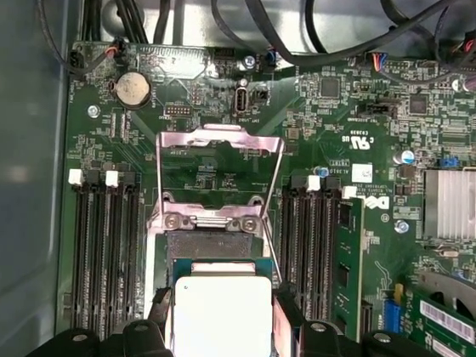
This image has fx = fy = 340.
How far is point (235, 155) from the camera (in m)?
0.209
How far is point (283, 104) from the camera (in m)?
0.211
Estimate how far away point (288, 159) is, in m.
0.210
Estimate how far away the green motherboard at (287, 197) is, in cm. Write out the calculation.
Real span ≈ 22.6 cm
Edge pixels: (63, 188), (424, 204)
Span in pixels = √((424 - 63)² + (204 - 188)²) = 361 px
Depth = focal length × real span / span in pixels = 340 × 22.6 / 361 = 21.3 cm
